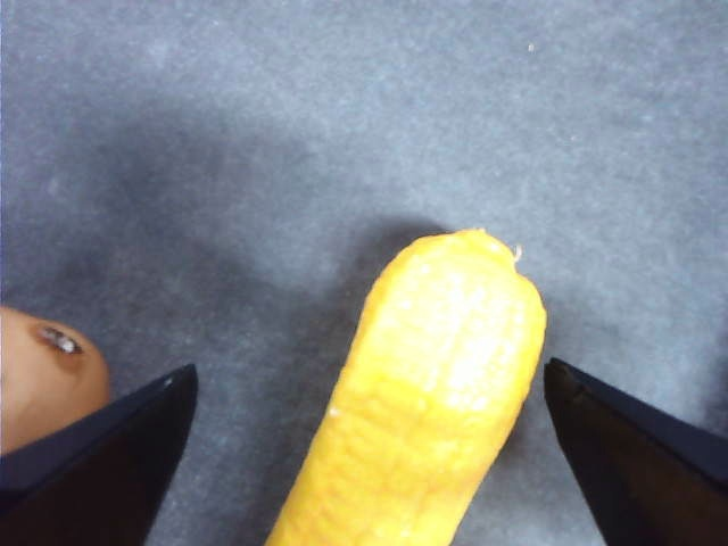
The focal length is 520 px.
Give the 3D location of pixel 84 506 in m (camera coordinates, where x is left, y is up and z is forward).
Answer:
(0.049, -0.039, 0.087)

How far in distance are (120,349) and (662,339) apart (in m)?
0.161

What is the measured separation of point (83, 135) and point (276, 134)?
67mm

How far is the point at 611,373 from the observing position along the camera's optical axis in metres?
0.143

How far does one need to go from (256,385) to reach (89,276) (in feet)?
0.218

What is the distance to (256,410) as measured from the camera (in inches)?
6.13

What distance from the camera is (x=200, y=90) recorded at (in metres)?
0.169

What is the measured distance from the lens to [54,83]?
178mm

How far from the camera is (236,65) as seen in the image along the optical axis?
0.168m

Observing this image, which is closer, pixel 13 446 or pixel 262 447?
pixel 13 446

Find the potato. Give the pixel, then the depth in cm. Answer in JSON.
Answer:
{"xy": [46, 381], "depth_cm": 12.0}

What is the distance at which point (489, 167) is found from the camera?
0.503ft

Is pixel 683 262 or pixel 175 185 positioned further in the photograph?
pixel 175 185

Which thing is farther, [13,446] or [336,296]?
[336,296]

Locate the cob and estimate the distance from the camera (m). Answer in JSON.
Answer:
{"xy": [427, 388], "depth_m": 0.106}

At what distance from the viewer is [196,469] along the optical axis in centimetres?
15.7

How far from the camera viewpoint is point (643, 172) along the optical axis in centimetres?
14.7

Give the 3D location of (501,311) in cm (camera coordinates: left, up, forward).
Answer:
(-2.7, -0.8, 11.0)
